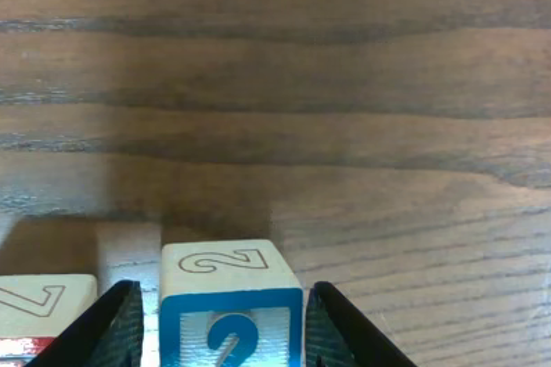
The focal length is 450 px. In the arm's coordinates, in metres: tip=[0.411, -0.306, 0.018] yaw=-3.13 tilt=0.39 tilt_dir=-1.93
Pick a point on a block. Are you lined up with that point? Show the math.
Block: pixel (231, 292)
Going straight down, the gripper lands at: (216, 305)
Offset right in the image ~ 0.002 m
Offset up in the image ~ 0.005 m
Image right, in the arm's axes = (cos(yaw), sin(yaw)) = (cos(-3.13), sin(-3.13)) = (-1.000, -0.012)
Image up, in the arm's axes = (-sin(yaw), cos(yaw)) = (0.012, -1.000)
Move = offset right * image right + offset up * image up = 0.002 * (-1.000, -0.012) + 0.005 * (0.012, -1.000) = (-0.002, -0.005) m
Target = tip + move = (0.411, -0.306) + (-0.002, -0.005) = (0.409, -0.311) m
Length of the move = sqrt((-0.002)**2 + (-0.005)**2) = 0.005 m
Lined up (within 0.02 m)? 0.005 < 0.02, so yes
